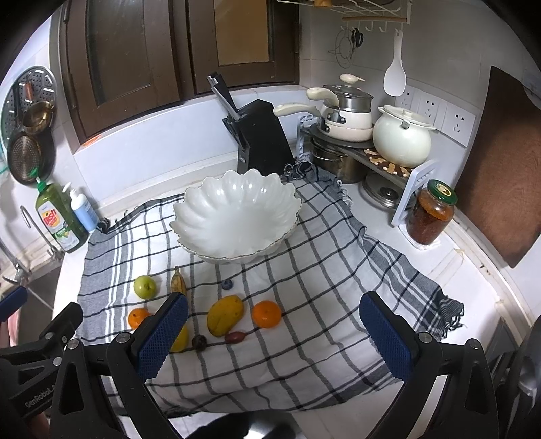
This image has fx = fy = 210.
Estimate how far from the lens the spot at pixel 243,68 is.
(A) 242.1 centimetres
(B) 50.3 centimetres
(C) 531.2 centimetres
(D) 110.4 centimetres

B

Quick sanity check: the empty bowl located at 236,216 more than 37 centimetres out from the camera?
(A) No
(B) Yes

B

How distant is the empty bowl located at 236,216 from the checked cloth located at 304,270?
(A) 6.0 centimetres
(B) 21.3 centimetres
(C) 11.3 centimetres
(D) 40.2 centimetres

B

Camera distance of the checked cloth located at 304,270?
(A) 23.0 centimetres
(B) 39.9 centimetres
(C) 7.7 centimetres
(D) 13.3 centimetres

B

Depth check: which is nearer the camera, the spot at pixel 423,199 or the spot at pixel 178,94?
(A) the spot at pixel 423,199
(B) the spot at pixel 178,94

A

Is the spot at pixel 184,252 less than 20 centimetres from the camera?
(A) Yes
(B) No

B

